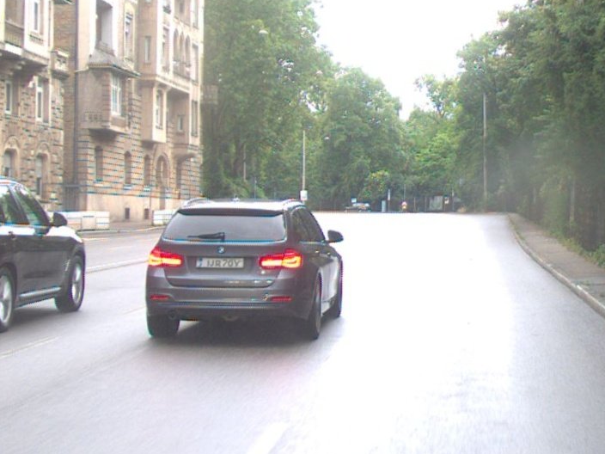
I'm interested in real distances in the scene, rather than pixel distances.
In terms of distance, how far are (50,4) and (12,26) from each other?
183 inches

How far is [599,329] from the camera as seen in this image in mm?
15898

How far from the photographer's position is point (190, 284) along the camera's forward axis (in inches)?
538

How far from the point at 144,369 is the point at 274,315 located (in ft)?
5.28

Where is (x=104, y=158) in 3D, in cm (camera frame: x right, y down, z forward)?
(-1017, -339, 7430)

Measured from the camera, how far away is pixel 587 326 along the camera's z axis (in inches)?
652

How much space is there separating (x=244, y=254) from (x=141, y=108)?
225 ft

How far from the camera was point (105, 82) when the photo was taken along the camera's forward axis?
235 feet

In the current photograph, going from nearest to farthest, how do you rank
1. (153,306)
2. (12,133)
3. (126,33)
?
(153,306), (12,133), (126,33)

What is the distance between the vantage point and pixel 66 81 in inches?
2661

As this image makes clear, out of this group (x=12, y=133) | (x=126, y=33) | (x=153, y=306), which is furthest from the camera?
(x=126, y=33)

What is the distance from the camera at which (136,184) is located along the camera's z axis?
80230mm

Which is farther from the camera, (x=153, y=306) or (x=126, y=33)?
(x=126, y=33)

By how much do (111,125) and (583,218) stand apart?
38576 millimetres

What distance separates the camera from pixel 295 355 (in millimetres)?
13377

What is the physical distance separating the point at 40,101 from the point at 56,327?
159 feet

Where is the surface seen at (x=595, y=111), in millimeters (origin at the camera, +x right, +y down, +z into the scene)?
(4366, -1652, 20444)

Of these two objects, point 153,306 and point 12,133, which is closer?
point 153,306

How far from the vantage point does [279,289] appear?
1359 cm

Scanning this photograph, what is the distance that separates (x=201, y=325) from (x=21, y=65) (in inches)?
1852

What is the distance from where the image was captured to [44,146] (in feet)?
212

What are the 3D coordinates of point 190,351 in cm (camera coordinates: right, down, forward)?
(-108, 115, 1389)
